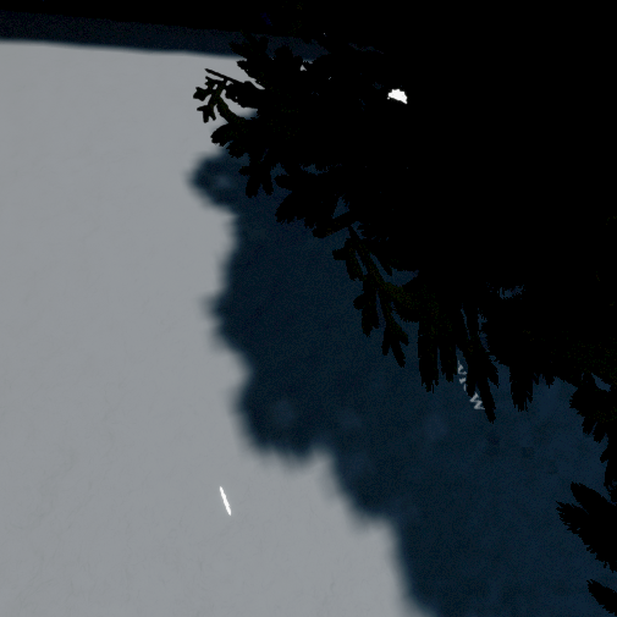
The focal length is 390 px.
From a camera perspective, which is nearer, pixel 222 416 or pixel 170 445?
pixel 170 445

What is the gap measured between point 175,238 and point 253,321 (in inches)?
35.5

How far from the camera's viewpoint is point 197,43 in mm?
4230

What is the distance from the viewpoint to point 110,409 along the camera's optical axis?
229cm

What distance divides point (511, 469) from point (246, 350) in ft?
6.77

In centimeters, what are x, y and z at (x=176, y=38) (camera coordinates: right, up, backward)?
(-149, 303, -417)

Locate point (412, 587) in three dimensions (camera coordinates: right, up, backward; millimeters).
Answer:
(586, -1581, -2345)

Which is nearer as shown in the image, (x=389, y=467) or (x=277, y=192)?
(x=389, y=467)

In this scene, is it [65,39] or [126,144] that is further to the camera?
[65,39]

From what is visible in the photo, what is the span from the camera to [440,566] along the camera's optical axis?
8.03 feet

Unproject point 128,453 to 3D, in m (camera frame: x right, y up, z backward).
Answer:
(-1.01, -0.81, -2.22)

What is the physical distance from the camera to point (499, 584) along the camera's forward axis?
2.49 metres

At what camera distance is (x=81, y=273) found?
2617mm

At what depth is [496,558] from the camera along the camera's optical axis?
2.56 metres

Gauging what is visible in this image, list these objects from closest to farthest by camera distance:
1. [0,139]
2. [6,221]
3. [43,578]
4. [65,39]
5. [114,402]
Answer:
1. [43,578]
2. [114,402]
3. [6,221]
4. [0,139]
5. [65,39]

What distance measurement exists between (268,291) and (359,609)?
200cm

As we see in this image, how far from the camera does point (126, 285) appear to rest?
266cm

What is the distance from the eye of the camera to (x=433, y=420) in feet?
9.47

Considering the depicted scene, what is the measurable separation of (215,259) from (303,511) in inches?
71.7

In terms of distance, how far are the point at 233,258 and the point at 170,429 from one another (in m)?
1.32

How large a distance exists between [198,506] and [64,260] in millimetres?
1809

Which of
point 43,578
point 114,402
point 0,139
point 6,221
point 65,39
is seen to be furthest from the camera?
point 65,39

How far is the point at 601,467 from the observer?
10.3ft
